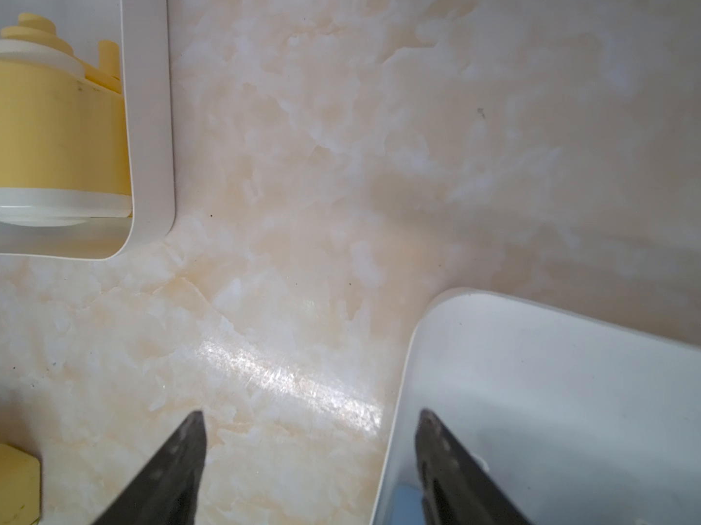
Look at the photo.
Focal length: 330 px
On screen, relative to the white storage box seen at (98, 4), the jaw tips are lower.
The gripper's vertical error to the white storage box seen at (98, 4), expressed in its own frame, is 128mm up.
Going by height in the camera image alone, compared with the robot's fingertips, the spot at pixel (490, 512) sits lower.
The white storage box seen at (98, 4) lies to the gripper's left.
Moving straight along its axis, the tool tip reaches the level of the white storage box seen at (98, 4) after 201mm.
